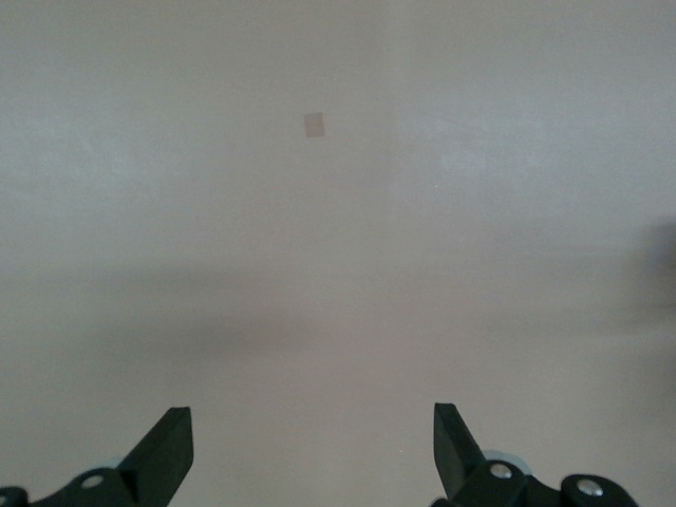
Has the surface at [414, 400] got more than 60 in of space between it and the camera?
no

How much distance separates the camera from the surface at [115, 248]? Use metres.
approximately 0.540 m

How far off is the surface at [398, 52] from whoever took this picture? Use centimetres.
approximately 50.2 cm

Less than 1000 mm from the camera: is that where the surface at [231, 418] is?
yes

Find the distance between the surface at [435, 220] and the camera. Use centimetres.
approximately 53.7 cm

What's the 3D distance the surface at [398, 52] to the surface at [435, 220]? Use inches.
approximately 8.4 in

